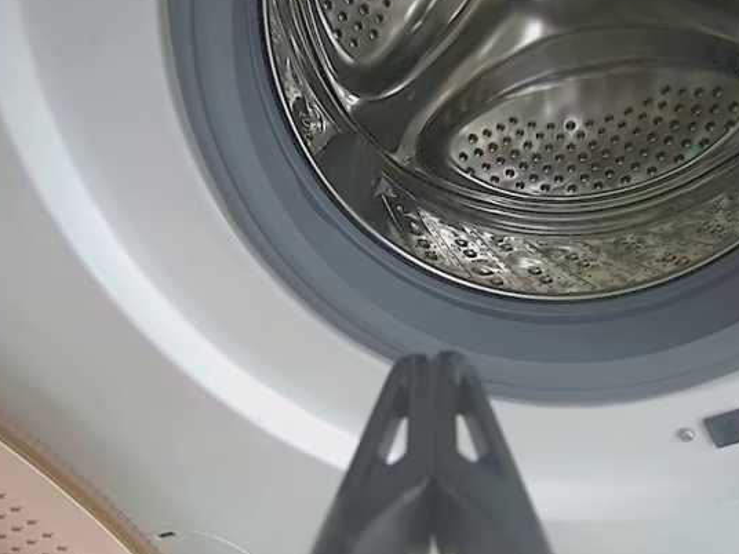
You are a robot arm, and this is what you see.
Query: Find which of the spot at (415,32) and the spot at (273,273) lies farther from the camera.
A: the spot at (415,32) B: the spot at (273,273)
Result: A
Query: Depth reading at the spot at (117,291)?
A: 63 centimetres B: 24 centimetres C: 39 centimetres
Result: C
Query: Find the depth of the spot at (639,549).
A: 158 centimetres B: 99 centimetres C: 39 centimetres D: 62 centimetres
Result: C
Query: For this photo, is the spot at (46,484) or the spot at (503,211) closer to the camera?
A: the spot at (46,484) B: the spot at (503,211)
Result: A
